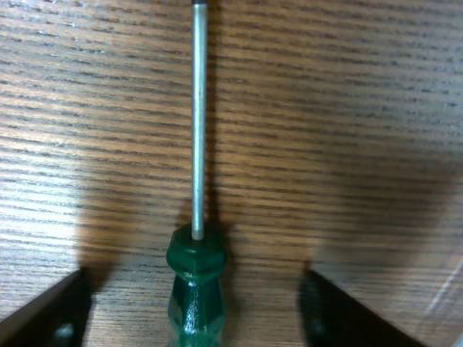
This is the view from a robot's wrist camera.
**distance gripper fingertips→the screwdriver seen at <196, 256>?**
2.4 cm

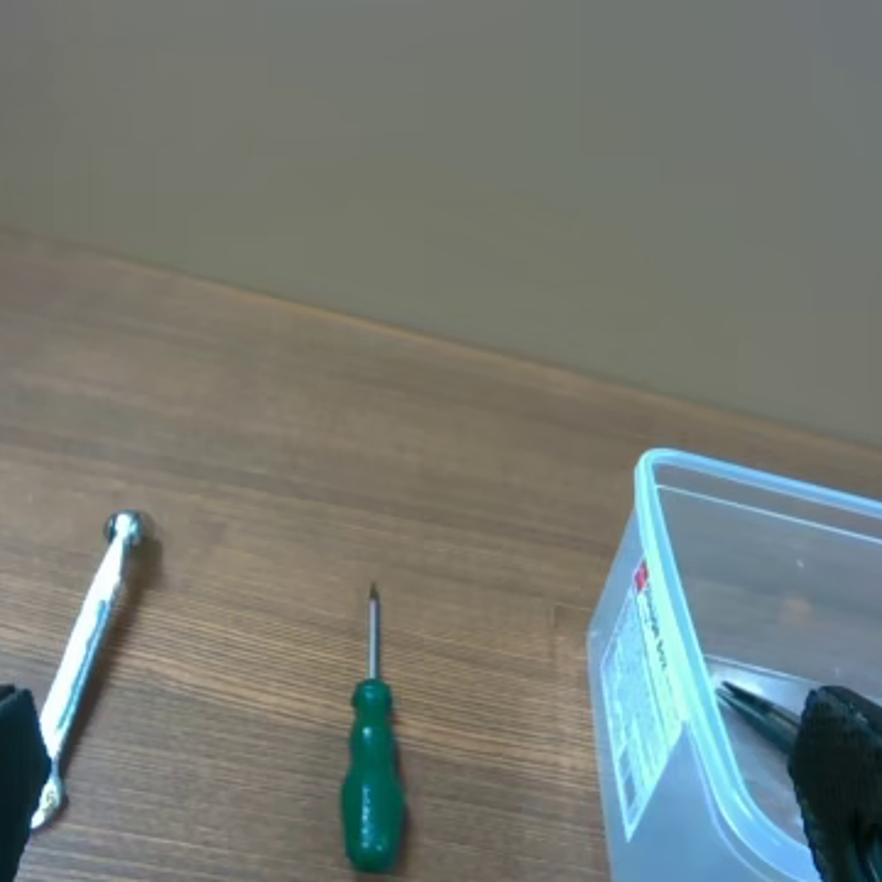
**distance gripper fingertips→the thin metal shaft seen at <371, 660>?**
24.0 cm

